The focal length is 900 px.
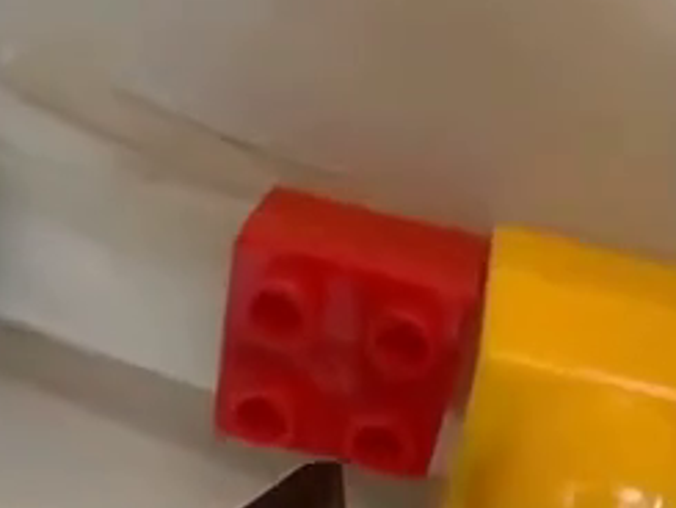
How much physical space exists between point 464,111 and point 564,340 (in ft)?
0.128

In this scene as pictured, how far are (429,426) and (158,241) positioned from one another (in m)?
0.051

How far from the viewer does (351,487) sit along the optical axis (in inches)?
6.10

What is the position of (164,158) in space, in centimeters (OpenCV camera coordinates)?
(-2.4, -1.3, 13.6)

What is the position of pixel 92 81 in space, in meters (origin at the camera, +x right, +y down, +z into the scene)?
(-0.033, -0.024, 0.134)

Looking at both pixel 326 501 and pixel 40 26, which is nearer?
pixel 326 501

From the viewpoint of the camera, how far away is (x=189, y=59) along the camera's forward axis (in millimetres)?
130

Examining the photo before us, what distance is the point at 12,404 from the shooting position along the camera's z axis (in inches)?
6.32

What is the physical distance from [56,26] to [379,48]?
0.044 metres

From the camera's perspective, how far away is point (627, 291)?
0.118 meters

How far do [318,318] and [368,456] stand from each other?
23 mm

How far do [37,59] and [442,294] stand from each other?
0.066 metres

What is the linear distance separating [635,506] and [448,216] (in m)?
0.057

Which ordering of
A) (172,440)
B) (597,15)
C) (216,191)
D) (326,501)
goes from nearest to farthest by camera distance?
(326,501) < (597,15) < (216,191) < (172,440)

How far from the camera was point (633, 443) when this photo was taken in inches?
3.63

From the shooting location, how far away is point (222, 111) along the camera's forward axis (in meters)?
0.132

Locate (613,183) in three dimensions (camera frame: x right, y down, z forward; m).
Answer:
(0.040, -0.010, 0.126)

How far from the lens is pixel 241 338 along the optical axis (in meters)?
0.122

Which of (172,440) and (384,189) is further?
(172,440)

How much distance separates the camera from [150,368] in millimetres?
152

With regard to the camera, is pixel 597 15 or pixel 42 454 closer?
pixel 597 15

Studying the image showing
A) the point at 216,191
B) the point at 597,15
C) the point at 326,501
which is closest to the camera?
the point at 326,501

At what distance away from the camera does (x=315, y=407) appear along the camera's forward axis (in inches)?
4.91
